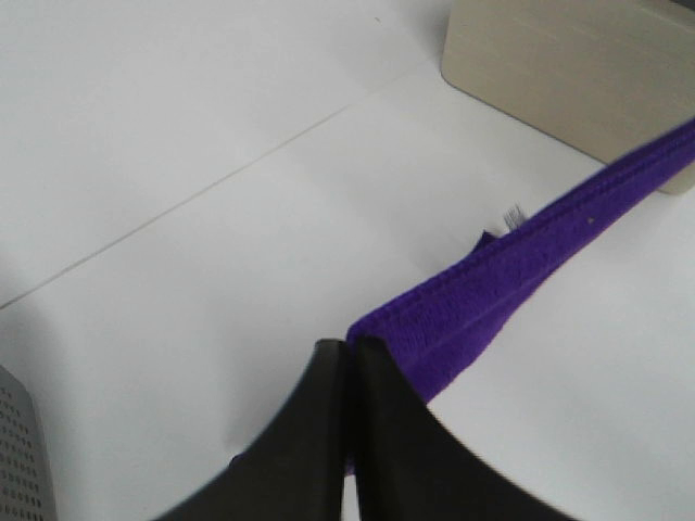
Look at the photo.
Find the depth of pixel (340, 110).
about 638 mm
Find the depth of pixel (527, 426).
about 454 mm
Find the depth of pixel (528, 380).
about 474 mm
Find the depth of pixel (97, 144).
about 579 mm
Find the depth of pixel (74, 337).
about 468 mm
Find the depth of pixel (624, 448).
about 450 mm
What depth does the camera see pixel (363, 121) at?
about 631 mm
